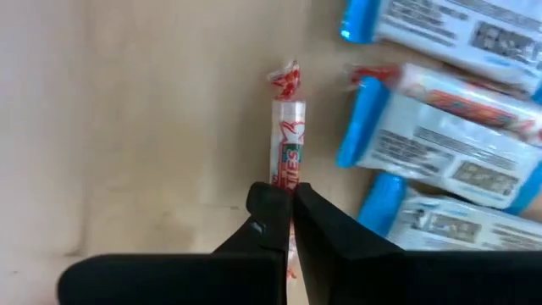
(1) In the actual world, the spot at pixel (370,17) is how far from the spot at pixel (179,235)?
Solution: 11.1 centimeters
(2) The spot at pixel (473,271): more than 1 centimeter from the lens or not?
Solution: yes
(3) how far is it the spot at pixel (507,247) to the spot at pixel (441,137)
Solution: 6.2 centimeters
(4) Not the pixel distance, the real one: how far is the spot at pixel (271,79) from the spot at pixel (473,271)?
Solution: 8.4 centimeters
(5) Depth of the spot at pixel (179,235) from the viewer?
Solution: 11.6 centimeters
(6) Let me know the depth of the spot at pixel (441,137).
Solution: 10.0 centimeters
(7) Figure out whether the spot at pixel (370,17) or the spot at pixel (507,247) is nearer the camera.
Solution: the spot at pixel (370,17)
